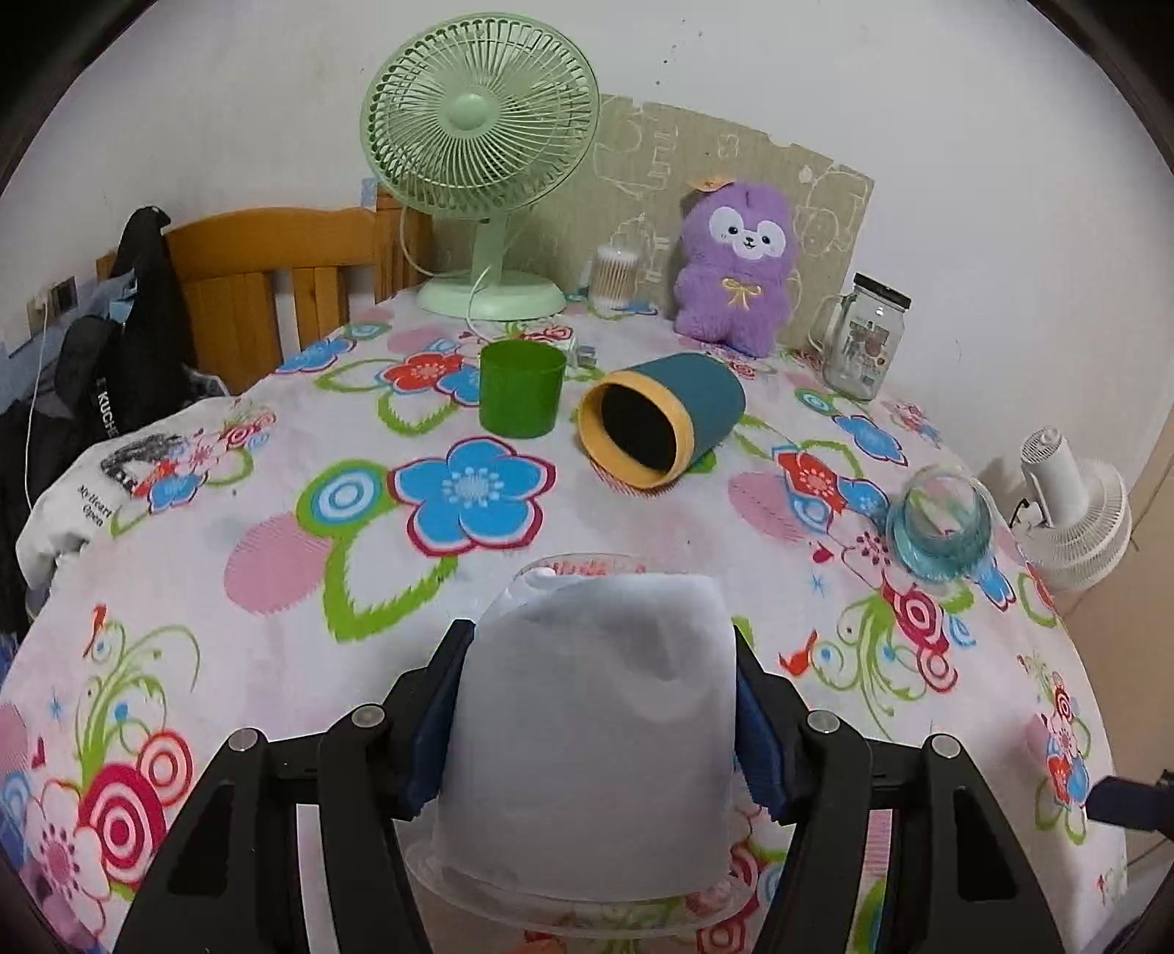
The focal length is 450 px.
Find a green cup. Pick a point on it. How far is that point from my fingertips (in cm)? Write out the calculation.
Where the fingertips would meet: at (590, 630), depth ≈ 13.1 cm
Green cup: at (511, 405), depth ≈ 25.5 cm
Ahead = object depth − fingertip depth = 25.5 − 13.1 = 12.4 cm
Right of the fingertips ≈ -4.6 cm
Down from the fingertips ≈ -9.7 cm
Straight-line distance = √(ahead² + right² + down²) = √(12.4² + (-4.6)² + (-9.7)²) = 16.4 cm
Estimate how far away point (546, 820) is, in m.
0.07
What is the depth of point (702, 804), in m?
0.08
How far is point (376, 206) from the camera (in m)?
0.47
